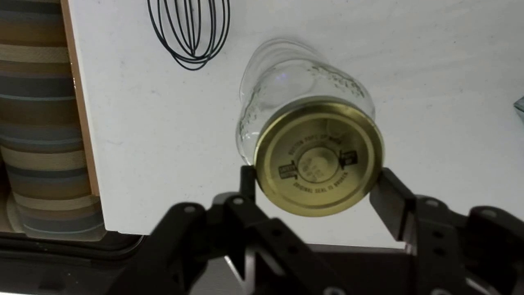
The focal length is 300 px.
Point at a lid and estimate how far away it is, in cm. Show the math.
Location: (319, 152)
Opposite edges: (254, 156), (382, 156)
Size in the image = 382 − 254 = 128 px
Physical size ≈ 6.4 cm
Distance = focal length × physical size / size in the image = 300 × 6.4 / 128 = 15.0 cm
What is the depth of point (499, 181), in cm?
36.8
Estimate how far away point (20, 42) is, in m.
0.334
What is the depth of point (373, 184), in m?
0.155
